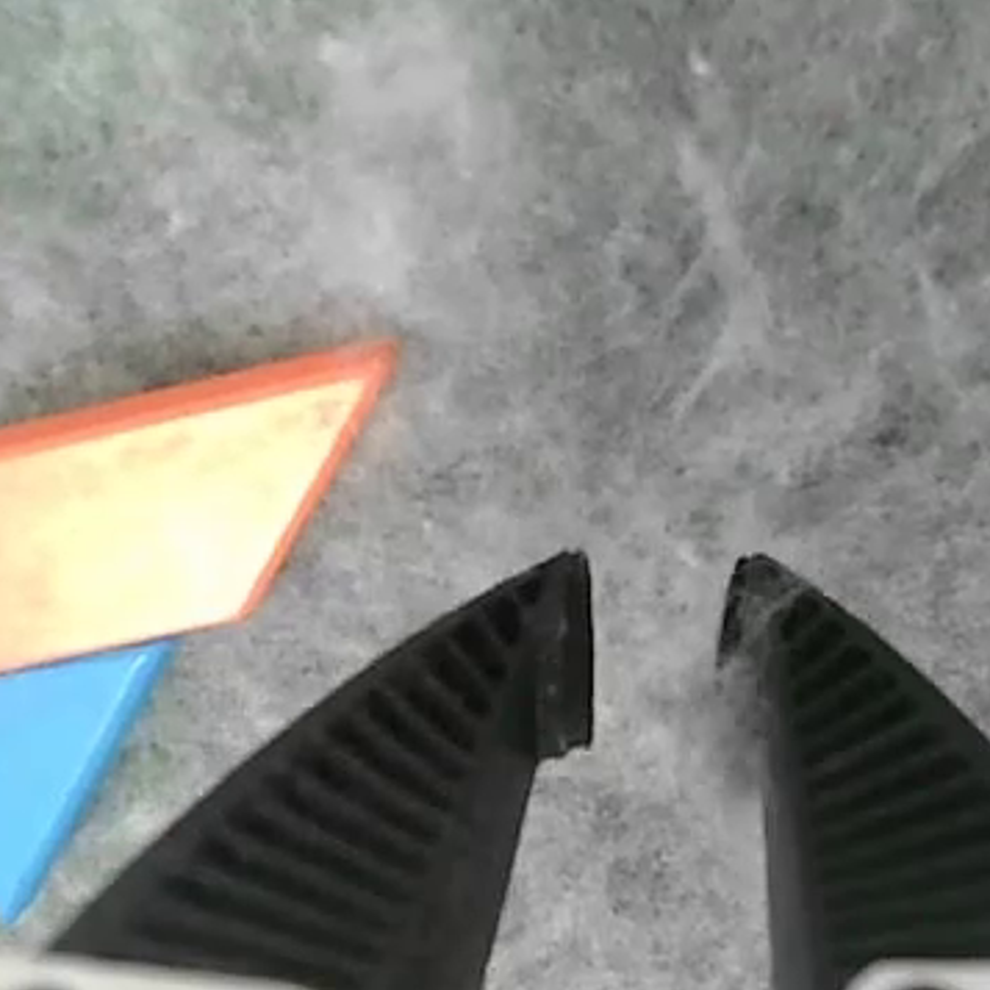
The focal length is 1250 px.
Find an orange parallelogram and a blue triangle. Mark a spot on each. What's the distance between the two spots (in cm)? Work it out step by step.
Orange parallelogram: at (137, 519), depth ≈ 13.0 cm
Blue triangle: at (20, 744), depth ≈ 14.2 cm
Gap in the image plane ≈ 3.2 cm
Depth gap = 14.2 − 13.0 = 1.2 cm
Straight-line distance = √(gap in the image plane² + depth gap²) = √(3.2² + 1.2²) = 3.4 cm
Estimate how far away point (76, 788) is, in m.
0.144
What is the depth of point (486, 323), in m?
0.130
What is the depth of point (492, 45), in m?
0.121
